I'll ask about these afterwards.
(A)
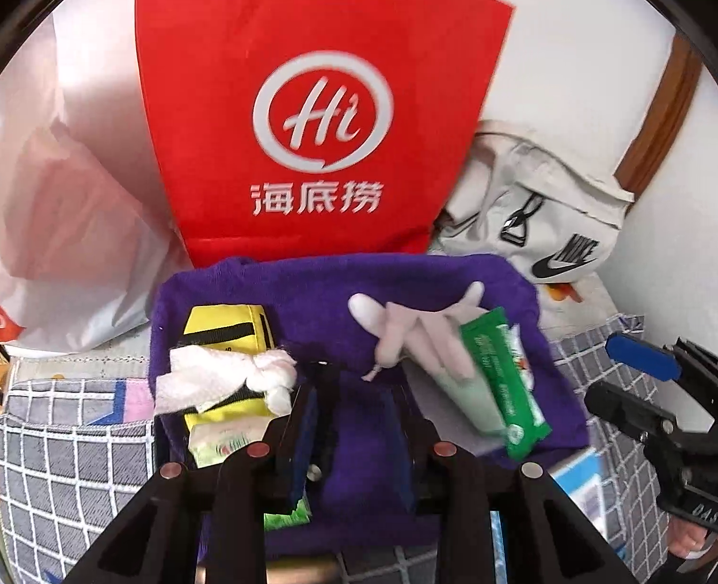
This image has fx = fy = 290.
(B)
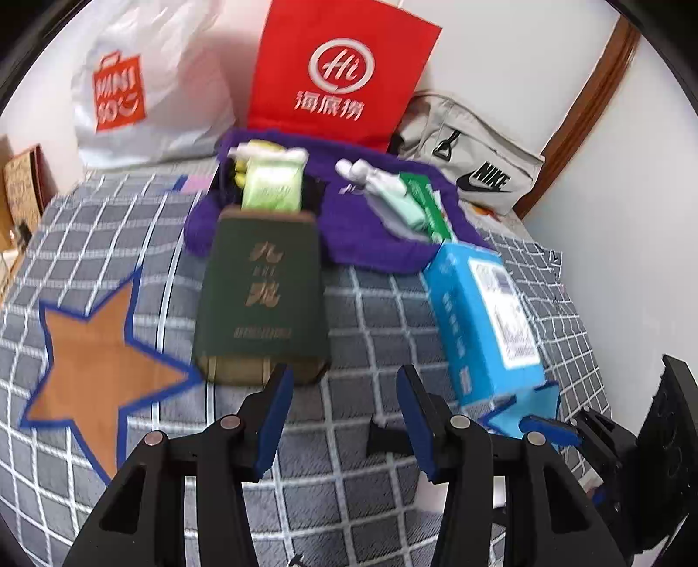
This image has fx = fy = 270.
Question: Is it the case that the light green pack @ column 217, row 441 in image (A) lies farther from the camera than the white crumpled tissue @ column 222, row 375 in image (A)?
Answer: No.

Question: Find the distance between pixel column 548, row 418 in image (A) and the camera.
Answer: Close to 20.5 centimeters.

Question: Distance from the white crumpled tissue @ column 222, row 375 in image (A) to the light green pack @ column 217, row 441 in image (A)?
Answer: My estimate is 4.5 centimeters.

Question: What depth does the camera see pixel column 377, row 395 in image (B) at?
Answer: Close to 20.3 centimeters.

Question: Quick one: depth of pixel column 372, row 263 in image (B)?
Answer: Roughly 25.2 centimeters.

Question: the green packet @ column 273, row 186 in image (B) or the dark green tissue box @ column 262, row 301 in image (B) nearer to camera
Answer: The dark green tissue box, it seems.

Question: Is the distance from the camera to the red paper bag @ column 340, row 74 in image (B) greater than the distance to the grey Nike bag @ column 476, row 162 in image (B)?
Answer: No.

